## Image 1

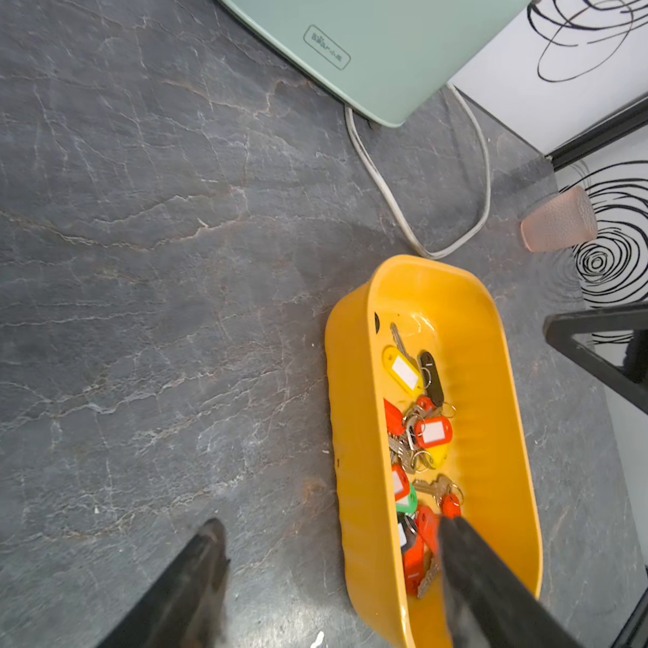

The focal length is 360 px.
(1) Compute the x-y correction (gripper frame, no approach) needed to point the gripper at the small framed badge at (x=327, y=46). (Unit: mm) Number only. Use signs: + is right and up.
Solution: (-4, +143)
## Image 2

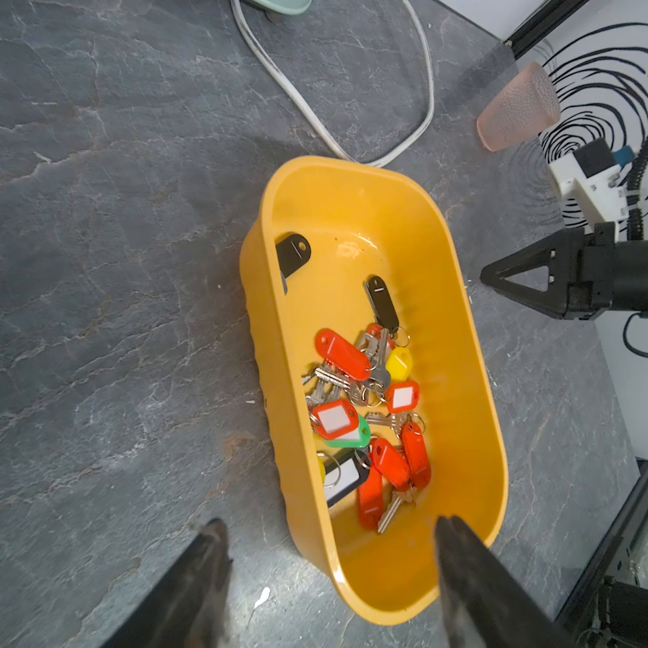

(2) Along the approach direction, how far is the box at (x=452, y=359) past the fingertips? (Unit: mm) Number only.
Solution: 183
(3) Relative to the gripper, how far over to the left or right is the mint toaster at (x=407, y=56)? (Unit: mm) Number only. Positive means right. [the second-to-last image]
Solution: +59
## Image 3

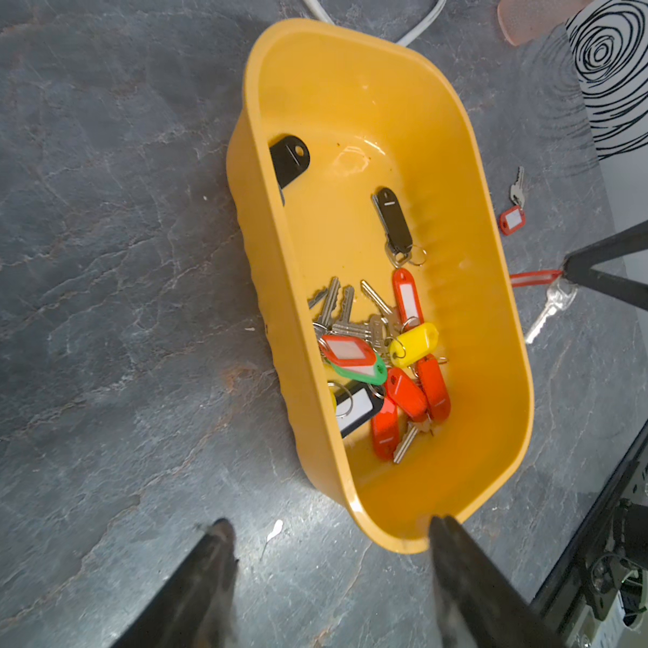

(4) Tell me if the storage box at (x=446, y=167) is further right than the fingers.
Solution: Yes
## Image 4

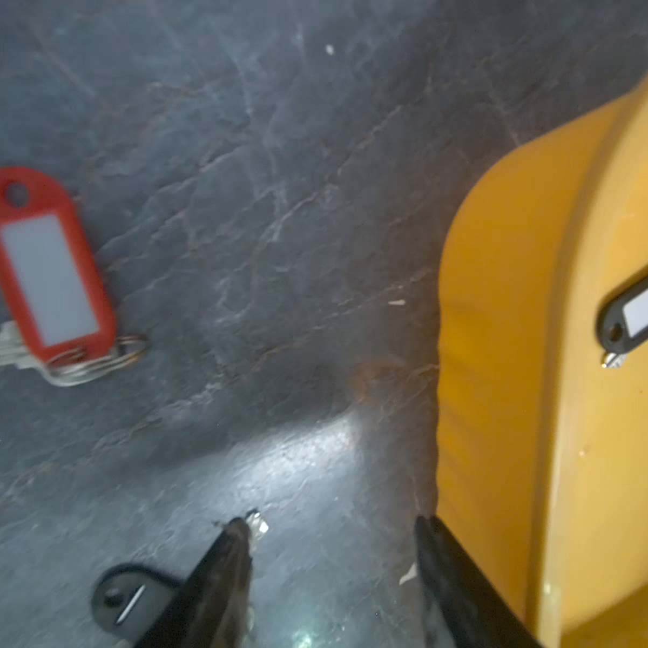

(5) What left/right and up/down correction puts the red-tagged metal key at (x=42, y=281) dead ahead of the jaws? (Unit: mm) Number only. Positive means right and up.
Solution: (-75, +56)
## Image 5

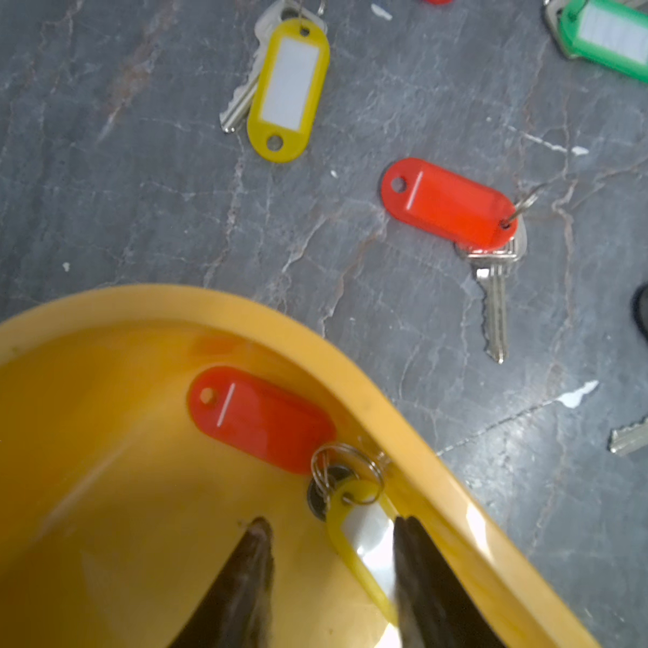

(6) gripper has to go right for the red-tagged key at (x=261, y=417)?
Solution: No
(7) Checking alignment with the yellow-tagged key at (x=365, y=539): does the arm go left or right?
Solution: right
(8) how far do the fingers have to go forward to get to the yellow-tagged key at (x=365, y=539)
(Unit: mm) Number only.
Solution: 11
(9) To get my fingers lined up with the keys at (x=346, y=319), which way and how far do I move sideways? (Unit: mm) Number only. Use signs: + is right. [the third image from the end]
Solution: +9
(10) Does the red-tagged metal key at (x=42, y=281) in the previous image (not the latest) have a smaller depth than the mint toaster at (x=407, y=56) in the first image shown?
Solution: Yes
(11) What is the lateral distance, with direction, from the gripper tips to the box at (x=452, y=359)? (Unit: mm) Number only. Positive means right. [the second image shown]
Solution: +95
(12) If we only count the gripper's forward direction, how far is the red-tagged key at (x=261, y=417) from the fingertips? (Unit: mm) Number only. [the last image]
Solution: 29
